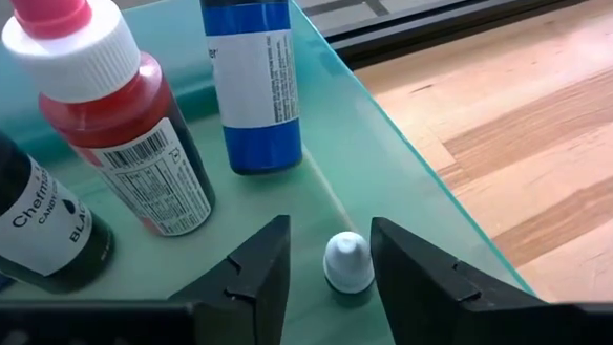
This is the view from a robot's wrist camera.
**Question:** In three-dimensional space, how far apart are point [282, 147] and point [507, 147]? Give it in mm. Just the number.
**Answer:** 125

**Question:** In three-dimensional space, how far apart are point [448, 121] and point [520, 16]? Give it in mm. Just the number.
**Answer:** 129

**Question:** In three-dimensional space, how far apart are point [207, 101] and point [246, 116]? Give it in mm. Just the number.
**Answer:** 59

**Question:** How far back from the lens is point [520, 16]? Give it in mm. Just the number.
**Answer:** 251

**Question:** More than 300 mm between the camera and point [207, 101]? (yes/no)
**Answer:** No

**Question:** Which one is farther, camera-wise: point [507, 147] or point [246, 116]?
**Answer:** point [507, 147]

